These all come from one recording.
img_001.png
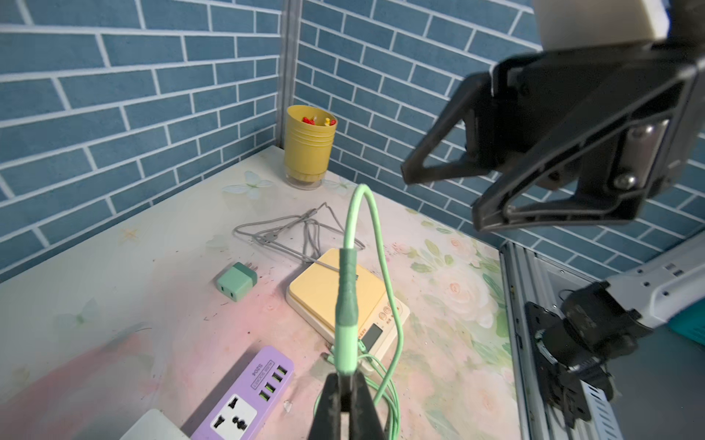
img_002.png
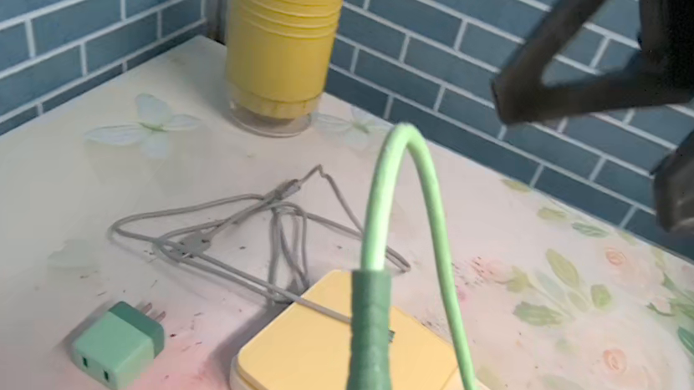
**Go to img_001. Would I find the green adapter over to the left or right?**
left

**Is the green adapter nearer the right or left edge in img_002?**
left

